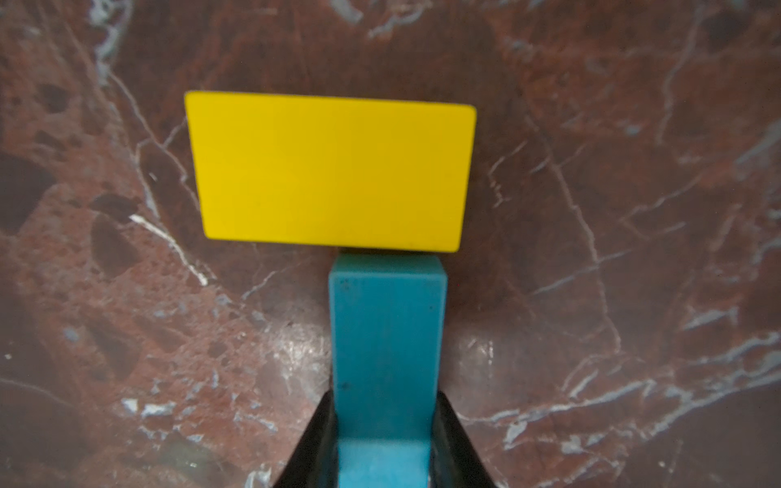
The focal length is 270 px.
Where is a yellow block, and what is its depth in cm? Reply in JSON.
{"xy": [315, 170], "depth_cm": 6.0}
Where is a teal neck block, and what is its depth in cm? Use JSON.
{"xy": [386, 290], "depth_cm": 6.9}
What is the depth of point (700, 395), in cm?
9.4
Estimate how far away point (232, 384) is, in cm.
9.7
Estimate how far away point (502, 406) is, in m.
0.097
